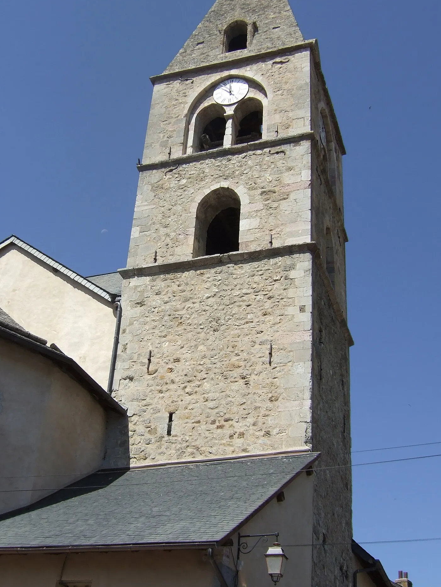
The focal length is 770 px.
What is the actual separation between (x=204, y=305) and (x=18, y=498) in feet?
15.8

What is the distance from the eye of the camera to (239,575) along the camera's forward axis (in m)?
8.96

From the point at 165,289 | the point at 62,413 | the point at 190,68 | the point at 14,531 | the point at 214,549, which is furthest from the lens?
the point at 190,68

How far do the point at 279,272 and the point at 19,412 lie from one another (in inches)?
206

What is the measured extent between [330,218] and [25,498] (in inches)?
366

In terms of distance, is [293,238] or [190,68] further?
[190,68]

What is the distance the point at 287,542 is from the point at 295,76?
10566mm

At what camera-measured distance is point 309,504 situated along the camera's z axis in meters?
11.7

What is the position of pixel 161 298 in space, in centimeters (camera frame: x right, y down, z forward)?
(-112, 10, 1459)

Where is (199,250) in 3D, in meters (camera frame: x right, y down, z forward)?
(-0.42, -0.86, 15.31)

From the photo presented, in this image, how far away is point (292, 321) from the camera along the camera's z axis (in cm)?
1337

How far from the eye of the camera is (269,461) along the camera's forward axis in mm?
11894

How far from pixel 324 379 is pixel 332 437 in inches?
41.3

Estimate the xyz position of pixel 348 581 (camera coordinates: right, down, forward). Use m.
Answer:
(2.29, 5.17, 13.82)

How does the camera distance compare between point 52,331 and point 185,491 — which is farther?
point 52,331

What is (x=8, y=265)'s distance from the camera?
16.4 meters

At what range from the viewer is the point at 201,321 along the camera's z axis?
1401cm

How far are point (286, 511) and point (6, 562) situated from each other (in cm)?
375

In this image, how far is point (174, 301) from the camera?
47.4 feet

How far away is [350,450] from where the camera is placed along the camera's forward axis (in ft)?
51.2

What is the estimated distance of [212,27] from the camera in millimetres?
19461

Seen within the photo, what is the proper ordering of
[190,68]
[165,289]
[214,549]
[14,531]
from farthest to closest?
1. [190,68]
2. [165,289]
3. [14,531]
4. [214,549]

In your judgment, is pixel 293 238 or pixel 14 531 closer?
pixel 14 531
